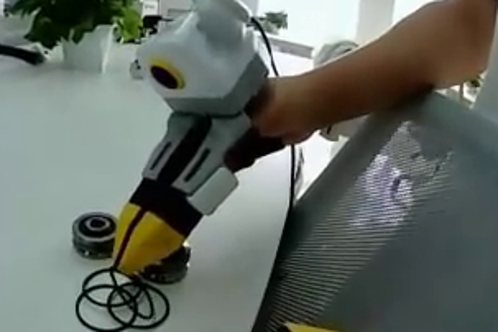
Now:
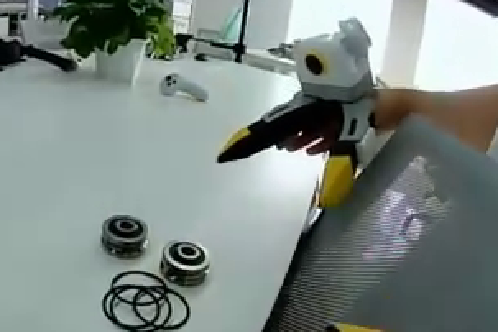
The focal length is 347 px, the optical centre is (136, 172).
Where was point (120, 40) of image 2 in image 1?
[85, 27]
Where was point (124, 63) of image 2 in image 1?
[91, 51]
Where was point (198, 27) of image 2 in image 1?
[167, 7]
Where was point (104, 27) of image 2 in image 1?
[67, 16]
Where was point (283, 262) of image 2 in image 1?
[267, 243]
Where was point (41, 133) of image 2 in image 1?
[10, 132]
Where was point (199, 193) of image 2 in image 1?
hidden
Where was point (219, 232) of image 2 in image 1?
hidden
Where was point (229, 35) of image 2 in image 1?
hidden
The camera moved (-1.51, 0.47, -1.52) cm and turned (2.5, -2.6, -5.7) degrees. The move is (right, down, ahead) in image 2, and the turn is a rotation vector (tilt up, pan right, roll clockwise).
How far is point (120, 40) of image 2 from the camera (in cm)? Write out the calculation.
Match in image 1: (85, 27)
Lens distortion: too large to triangulate
Depth by eye ≈ 88.5 cm
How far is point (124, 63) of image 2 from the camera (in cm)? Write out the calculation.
Match in image 1: (91, 51)
Lens distortion: too large to triangulate
Depth by eye ≈ 94.8 cm
